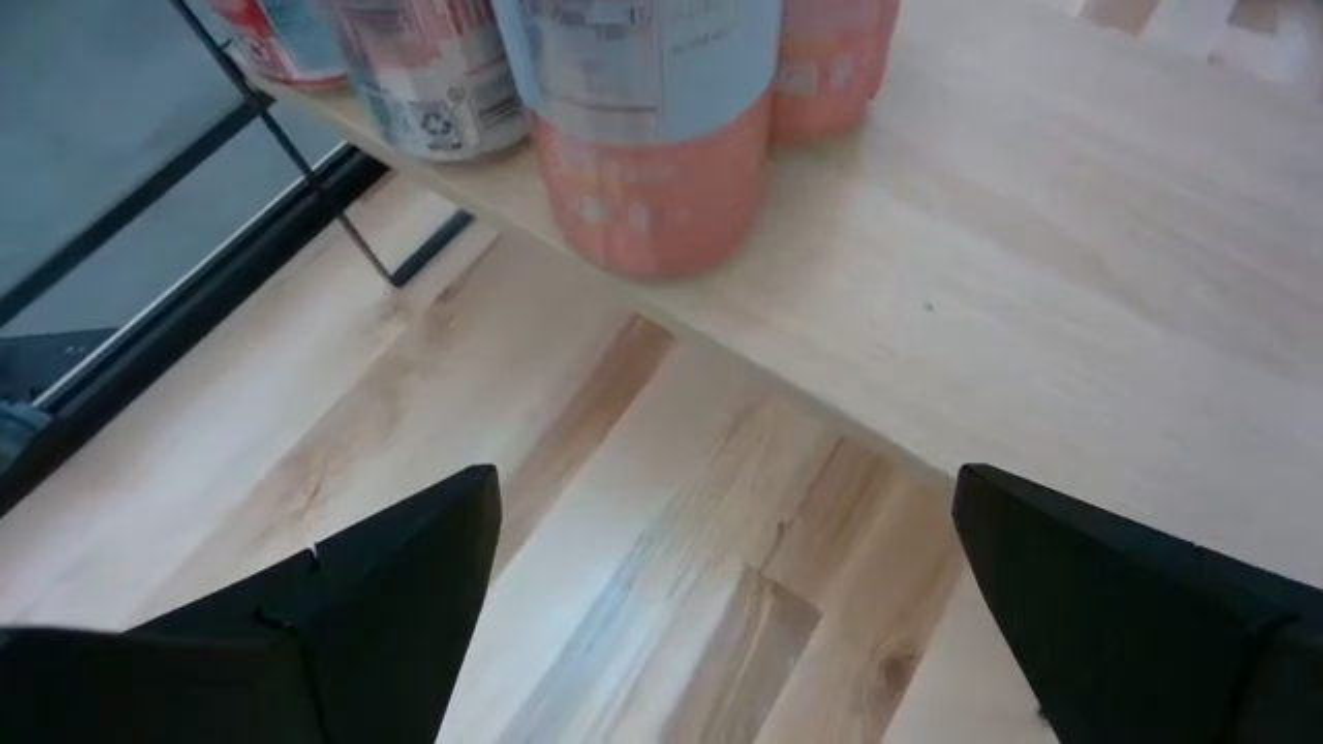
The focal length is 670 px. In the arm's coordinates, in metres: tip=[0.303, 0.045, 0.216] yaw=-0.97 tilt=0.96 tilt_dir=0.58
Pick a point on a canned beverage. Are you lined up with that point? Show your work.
Canned beverage: at (424, 50)
Going straight down, the gripper lands at: (680, 706)
Error right in the image ≈ -0.076 m
Error up in the image ≈ 0.130 m
Image right, in the arm's axes = (cos(yaw), sin(yaw)) = (cos(-0.97), sin(-0.97)) = (0.565, -0.825)
Image up, in the arm's axes = (-sin(yaw), cos(yaw)) = (0.825, 0.565)
Move = error right × image right + error up × image up = -0.076 × (0.565, -0.825) + 0.130 × (0.825, 0.565) = (0.064, 0.136) m
Target = tip + move = (0.303, 0.045) + (0.064, 0.136) = (0.367, 0.181) m
Length of the move = √(0.064² + 0.136²) = 0.150 m
Lined up (within 0.02 m)? 0.150 ≥ 0.02, so no
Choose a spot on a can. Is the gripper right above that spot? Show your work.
Can: at (645, 73)
Going straight down, the gripper lands at: (680, 706)
Error right in the image ≈ -0.015 m
Error up in the image ≈ 0.082 m
Image right, in the arm's axes = (cos(yaw), sin(yaw)) = (cos(-0.97), sin(-0.97)) = (0.565, -0.825)
Image up, in the arm's axes = (-sin(yaw), cos(yaw)) = (0.825, 0.565)
Move = error right × image right + error up × image up = -0.015 × (0.565, -0.825) + 0.082 × (0.825, 0.565) = (0.059, 0.059) m
Target = tip + move = (0.303, 0.045) + (0.059, 0.059) = (0.362, 0.104) m
Length of the move = √(0.059² + 0.059²) = 0.083 m
Lined up (within 0.02 m)? 0.083 ≥ 0.02, so no
